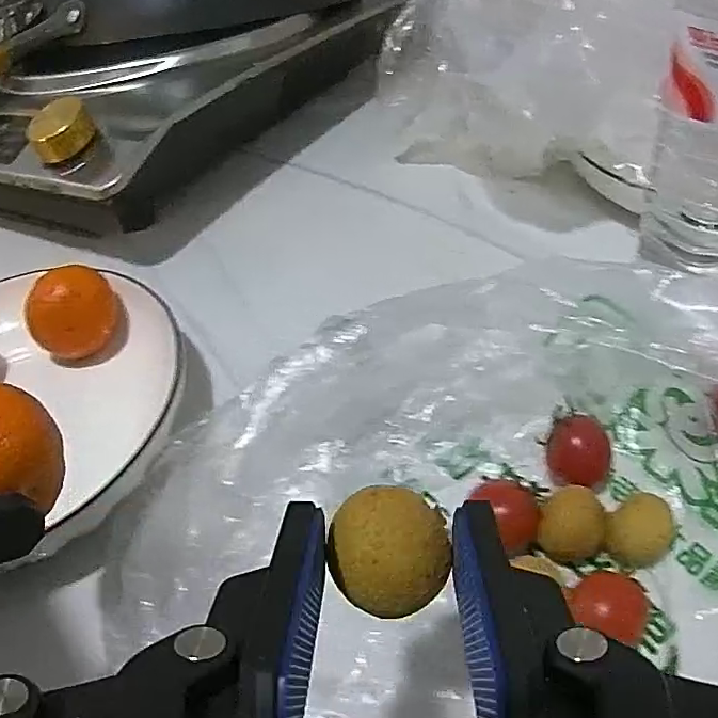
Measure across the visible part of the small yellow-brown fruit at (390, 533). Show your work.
Actual span ≈ 2.5 cm
Edge pixels: (390, 484), (390, 619)
Span in pixels = 619 - 484 = 135 px
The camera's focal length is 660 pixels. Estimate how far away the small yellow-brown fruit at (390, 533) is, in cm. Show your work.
Depth = focal length × actual span / span in pixels = 660 × 2.5 / 135 = 12.2 cm
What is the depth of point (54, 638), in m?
0.195
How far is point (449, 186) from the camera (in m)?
0.426
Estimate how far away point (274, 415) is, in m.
0.208
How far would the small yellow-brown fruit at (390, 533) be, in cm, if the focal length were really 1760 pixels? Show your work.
Depth = focal length × actual span / span in pixels = 1760 × 2.5 / 135 = 32.6 cm
